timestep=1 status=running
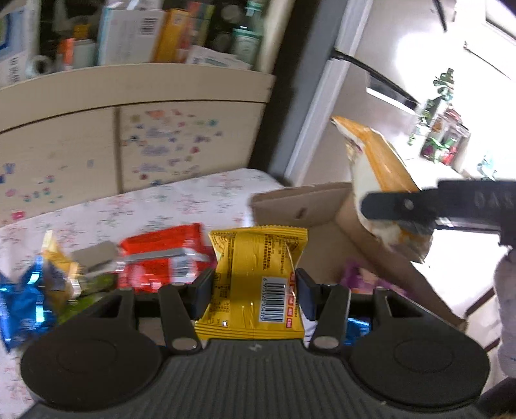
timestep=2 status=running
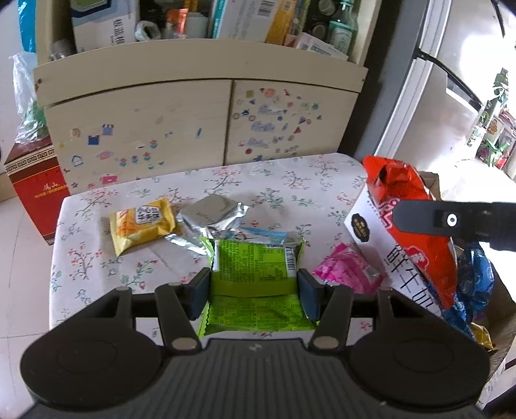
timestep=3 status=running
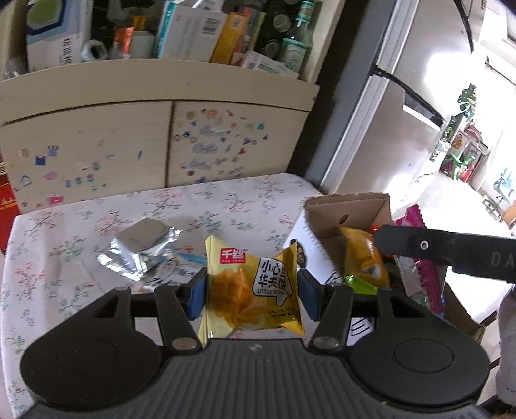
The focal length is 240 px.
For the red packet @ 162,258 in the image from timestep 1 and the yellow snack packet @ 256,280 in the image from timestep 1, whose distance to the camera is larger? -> It would be the red packet.
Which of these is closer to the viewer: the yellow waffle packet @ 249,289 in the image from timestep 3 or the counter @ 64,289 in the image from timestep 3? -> The yellow waffle packet.
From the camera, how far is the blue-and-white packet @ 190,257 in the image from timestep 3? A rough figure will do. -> 28 cm from the camera.
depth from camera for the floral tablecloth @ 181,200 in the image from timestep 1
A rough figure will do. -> Around 37 cm.
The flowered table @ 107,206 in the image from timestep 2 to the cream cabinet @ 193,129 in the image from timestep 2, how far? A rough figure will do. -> About 17 cm, straight-line.
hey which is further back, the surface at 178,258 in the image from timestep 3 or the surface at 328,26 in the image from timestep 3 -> It's the surface at 328,26 in the image from timestep 3.
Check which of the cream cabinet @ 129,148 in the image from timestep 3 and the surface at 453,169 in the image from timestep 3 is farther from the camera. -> The surface at 453,169 in the image from timestep 3 is the farther one.
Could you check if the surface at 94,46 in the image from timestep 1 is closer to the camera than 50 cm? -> Yes.
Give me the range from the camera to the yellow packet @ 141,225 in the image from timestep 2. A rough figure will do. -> It's about 26 cm away.
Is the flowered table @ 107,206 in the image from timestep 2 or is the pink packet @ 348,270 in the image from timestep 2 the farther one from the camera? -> Looks like the flowered table.
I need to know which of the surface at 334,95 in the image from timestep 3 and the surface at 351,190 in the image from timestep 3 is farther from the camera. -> My answer is the surface at 351,190 in the image from timestep 3.
